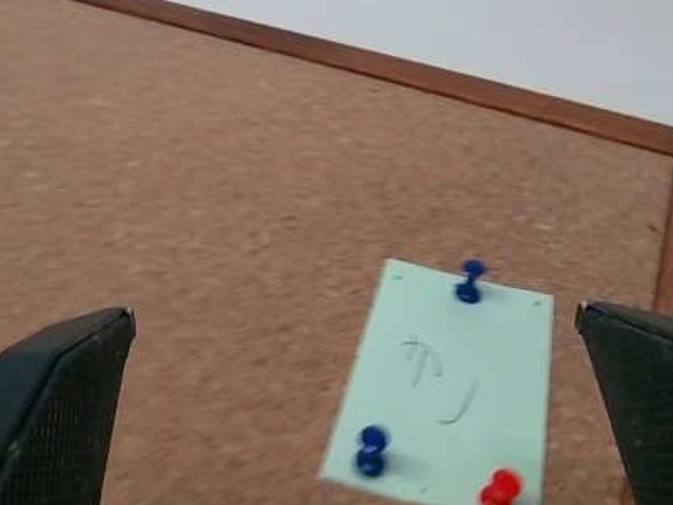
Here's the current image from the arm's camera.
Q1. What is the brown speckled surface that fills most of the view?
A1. A cork board with a wooden frame

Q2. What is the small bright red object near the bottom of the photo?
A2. It is a red push pin.

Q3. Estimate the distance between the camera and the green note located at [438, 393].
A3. ~0.175 metres

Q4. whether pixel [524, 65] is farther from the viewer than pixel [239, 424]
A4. yes

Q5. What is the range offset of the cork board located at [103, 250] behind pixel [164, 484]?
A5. ~0.053 metres

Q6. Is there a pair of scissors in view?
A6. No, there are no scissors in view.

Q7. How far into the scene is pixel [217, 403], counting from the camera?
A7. ~0.167 metres

